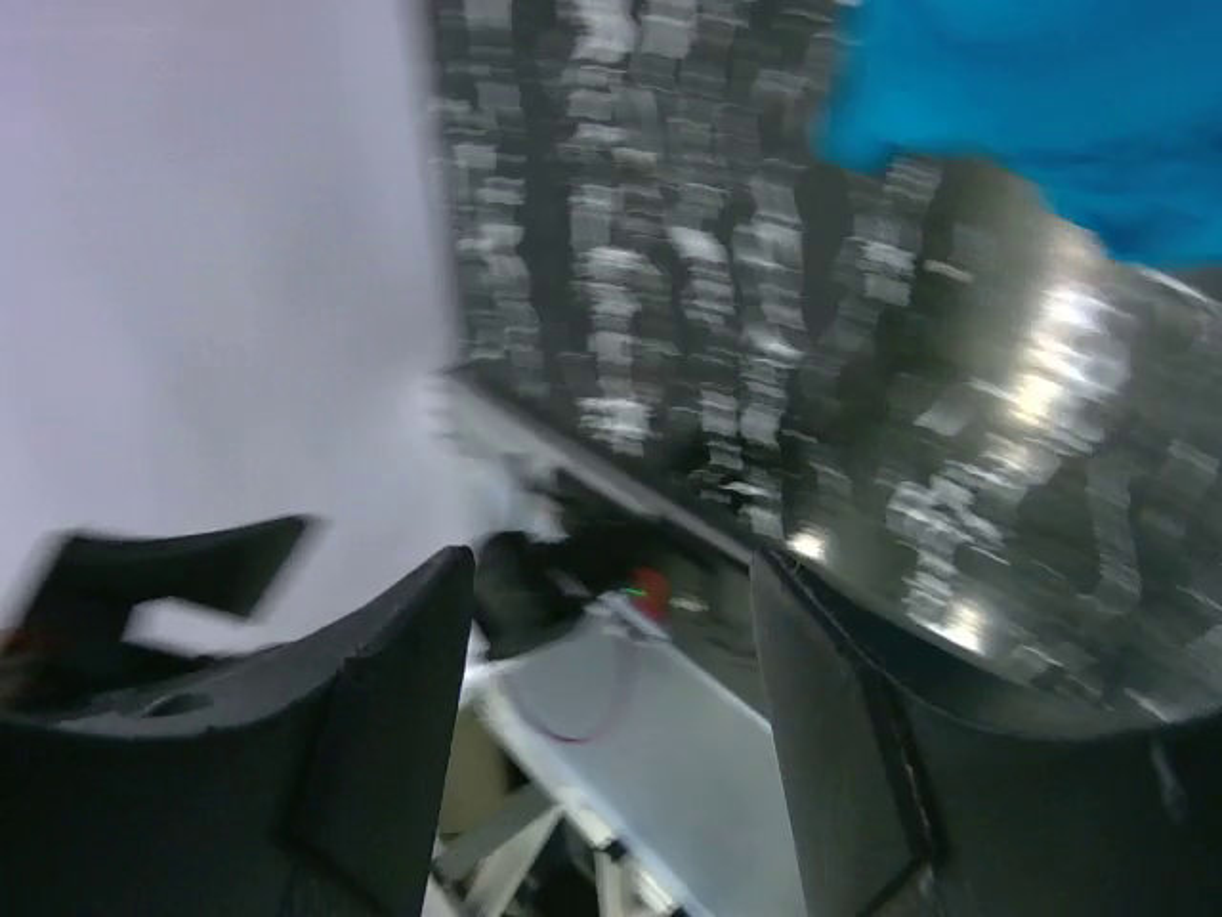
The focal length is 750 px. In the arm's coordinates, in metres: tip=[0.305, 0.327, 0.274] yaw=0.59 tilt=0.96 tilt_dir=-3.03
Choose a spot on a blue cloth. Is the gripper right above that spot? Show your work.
Blue cloth: pixel (1093, 96)
Spot straight below the gripper: (1125, 324)
Gap right in the picture ≈ -0.028 m
Gap up in the picture ≈ 0.079 m
Picture right, in the arm's axes = (cos(yaw), sin(yaw)) = (cos(0.59), sin(0.59)) = (0.831, 0.556)
Picture up, in the arm's axes = (-sin(yaw), cos(yaw)) = (-0.556, 0.831)
Move = gap right * picture right + gap up * picture up = -0.028 * (0.831, 0.556) + 0.079 * (-0.556, 0.831) = (-0.067, 0.050) m
New position = tip + move = (0.305, 0.327) + (-0.067, 0.050) = (0.238, 0.377) m
Length of the move = sqrt((-0.067)^2 + 0.050^2) = 0.084 m
Lined up (within 0.02 m)? 0.084 >= 0.02, so no
